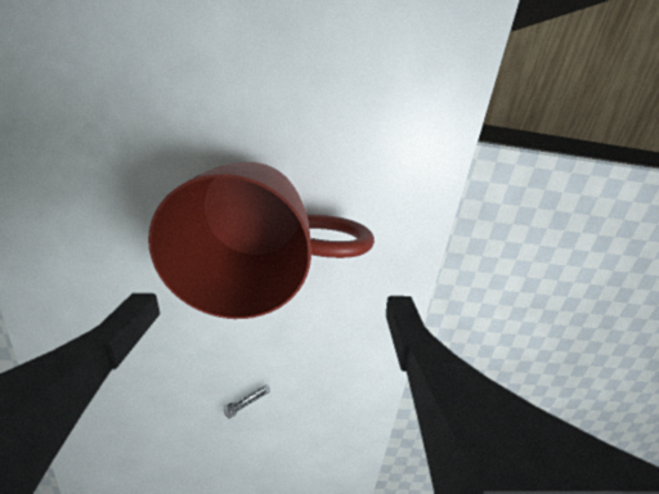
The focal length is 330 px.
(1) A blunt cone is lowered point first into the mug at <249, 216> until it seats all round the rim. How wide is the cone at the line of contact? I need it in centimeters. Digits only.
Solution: 8
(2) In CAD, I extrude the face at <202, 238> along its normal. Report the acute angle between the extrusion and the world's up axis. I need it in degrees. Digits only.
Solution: 82
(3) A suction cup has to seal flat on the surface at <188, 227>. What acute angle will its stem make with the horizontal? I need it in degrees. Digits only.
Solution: 7
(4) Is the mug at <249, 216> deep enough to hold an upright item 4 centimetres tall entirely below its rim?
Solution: Yes.
